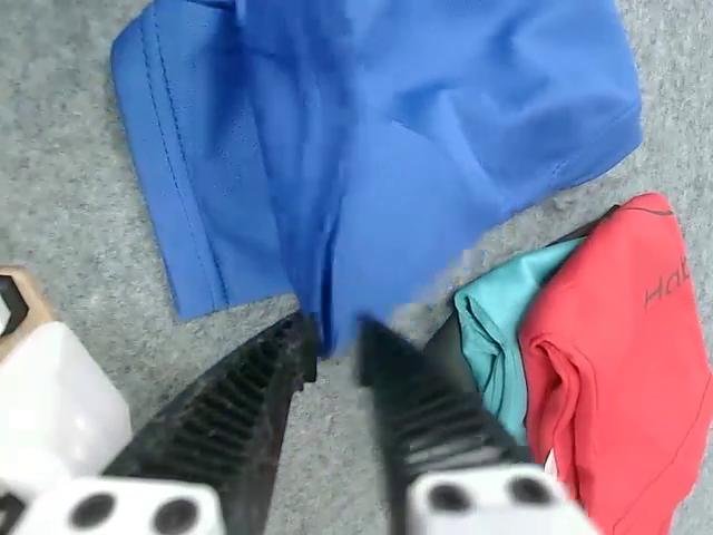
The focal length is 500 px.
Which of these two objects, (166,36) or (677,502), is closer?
(166,36)

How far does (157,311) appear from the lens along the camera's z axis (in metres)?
0.192

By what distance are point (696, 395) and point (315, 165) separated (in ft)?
0.866

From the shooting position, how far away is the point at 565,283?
0.220m

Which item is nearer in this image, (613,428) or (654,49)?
(613,428)

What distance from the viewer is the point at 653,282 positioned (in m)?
0.255

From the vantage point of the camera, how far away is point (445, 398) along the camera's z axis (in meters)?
0.099

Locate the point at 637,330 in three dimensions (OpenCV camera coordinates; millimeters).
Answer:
(137, 33, 243)

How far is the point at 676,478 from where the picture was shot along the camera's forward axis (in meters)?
0.250

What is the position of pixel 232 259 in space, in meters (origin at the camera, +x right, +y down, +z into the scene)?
(-0.046, -0.001, 0.198)

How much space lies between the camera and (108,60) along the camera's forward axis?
164mm

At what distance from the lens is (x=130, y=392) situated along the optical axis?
194 millimetres

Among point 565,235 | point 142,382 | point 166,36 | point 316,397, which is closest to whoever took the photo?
point 166,36

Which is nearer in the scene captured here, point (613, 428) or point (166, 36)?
point (166, 36)

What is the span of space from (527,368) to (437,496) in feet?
0.492

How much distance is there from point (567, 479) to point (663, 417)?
0.071 metres

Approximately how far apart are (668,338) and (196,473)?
0.267m

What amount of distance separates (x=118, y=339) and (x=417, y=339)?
0.134 meters

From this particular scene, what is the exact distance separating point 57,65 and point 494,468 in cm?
16.8

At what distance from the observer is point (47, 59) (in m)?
0.157

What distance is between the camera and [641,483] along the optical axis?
0.238m

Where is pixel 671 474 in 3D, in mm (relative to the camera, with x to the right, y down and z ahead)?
(157, 105, 248)

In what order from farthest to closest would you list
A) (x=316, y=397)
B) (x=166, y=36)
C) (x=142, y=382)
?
1. (x=316, y=397)
2. (x=142, y=382)
3. (x=166, y=36)
